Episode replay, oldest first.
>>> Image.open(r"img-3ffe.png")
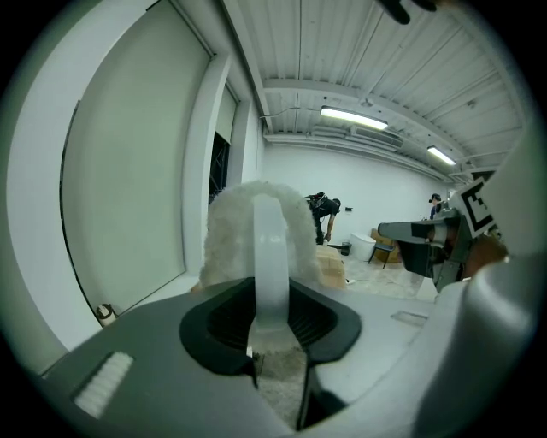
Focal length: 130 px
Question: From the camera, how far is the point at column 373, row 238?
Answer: About 9.5 feet

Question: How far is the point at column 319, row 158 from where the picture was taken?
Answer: About 9.6 feet

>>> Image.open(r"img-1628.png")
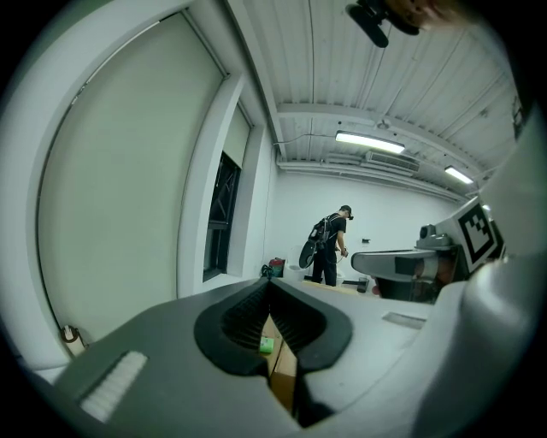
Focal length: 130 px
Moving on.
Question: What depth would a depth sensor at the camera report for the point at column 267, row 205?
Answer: About 7.7 feet

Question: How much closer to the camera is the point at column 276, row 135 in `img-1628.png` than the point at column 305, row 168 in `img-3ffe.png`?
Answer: 3.1 feet

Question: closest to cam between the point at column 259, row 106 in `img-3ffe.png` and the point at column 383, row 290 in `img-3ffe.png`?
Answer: The point at column 383, row 290 in `img-3ffe.png`

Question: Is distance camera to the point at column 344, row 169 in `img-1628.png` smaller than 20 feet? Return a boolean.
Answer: True

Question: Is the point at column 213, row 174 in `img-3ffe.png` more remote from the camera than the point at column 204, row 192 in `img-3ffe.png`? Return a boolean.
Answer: True

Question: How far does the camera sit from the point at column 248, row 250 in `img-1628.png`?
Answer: About 5.5 feet

